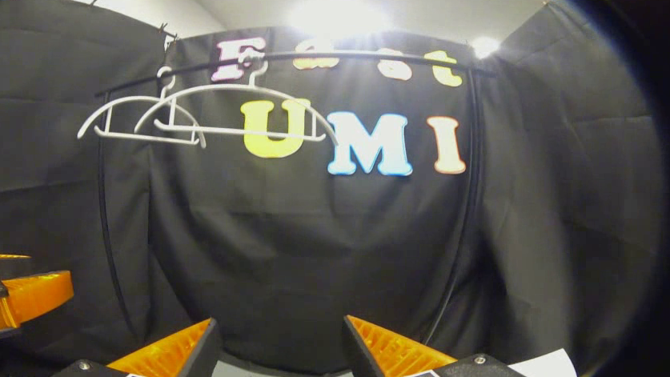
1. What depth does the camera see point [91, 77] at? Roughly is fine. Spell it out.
sixty-one centimetres
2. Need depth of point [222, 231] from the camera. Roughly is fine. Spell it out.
ninety-nine centimetres
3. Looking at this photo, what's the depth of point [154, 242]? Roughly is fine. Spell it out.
ninety-six centimetres
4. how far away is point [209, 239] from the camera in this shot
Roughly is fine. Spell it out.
ninety-eight centimetres
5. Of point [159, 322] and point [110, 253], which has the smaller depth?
point [110, 253]
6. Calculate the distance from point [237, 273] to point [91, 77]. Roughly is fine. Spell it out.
one hundred twenty centimetres
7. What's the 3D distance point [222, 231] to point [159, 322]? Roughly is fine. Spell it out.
sixty-seven centimetres
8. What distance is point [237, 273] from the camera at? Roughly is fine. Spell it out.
ninety-seven centimetres
